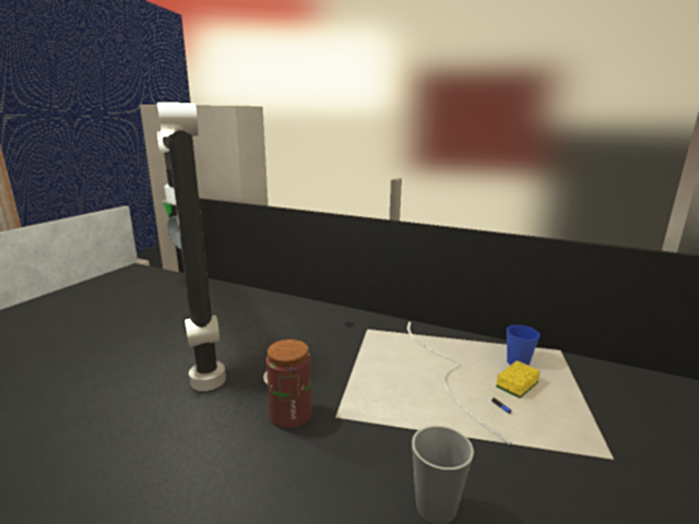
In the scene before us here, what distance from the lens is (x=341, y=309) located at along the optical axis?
129.8 centimetres

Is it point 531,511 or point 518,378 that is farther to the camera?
point 518,378

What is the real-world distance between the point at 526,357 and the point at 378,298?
620mm

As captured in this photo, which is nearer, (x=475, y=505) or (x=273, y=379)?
(x=475, y=505)

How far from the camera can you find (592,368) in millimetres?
1008

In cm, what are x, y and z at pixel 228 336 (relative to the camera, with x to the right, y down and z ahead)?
(-32.0, 19.8, 113.3)

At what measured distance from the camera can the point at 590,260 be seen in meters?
1.193

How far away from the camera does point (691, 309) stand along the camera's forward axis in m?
1.125

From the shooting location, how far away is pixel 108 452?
0.745 m

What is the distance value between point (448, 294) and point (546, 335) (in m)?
0.317

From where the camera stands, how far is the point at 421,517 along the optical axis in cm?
63.0

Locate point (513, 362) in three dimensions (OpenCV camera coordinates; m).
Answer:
(0.373, 0.229, 0.970)

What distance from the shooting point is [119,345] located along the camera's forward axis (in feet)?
3.561

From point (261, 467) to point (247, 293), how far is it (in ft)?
2.482

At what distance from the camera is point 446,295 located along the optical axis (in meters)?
1.406

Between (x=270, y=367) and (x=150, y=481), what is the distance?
0.255m

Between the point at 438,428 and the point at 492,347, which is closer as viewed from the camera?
the point at 438,428
